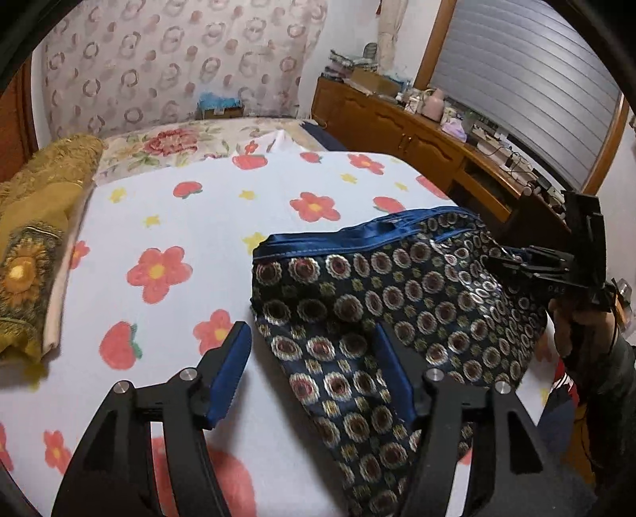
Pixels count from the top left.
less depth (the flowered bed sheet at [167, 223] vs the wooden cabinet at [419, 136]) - the flowered bed sheet
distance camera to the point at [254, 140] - 72.7 centimeters
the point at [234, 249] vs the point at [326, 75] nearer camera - the point at [234, 249]
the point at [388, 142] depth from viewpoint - 142.0 centimeters
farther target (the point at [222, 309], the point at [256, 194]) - the point at [256, 194]
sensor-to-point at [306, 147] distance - 104.0 centimeters
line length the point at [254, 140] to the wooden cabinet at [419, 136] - 102.6 centimeters
